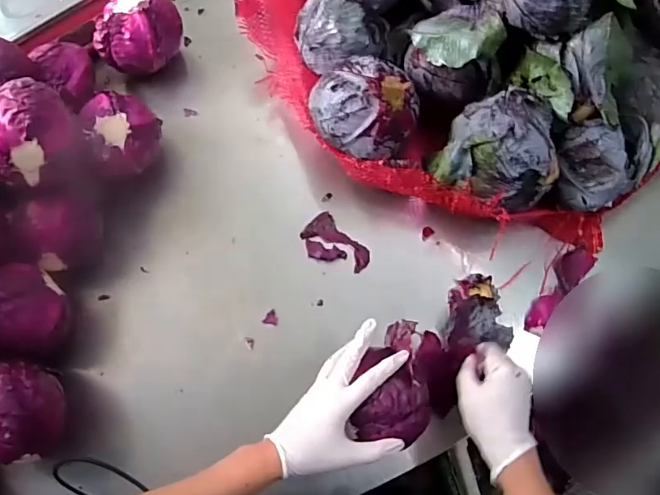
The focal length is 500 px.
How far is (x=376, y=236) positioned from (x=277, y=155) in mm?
173

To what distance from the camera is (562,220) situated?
0.586 metres

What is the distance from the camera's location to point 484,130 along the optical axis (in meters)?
0.524

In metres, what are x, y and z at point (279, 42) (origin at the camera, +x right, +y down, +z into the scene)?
(-0.062, -0.281, 0.646)

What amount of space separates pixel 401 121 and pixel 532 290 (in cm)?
26.4

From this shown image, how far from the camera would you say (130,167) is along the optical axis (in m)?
0.567

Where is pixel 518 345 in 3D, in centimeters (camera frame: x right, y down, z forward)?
(22.8, 12.0, 55.6)

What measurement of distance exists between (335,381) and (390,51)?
1.445ft

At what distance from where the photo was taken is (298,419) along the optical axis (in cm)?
43.7

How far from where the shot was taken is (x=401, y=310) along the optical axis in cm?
58.4

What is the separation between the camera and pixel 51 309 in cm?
49.3

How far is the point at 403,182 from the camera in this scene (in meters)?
0.576

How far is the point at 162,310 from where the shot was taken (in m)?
0.569

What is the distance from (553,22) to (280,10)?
15.95 inches

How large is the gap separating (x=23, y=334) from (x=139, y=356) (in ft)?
0.449

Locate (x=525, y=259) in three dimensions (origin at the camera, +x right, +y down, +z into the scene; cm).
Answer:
(25.1, 2.4, 60.1)

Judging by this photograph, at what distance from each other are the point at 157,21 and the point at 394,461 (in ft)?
2.072

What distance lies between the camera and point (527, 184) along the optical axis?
528 millimetres
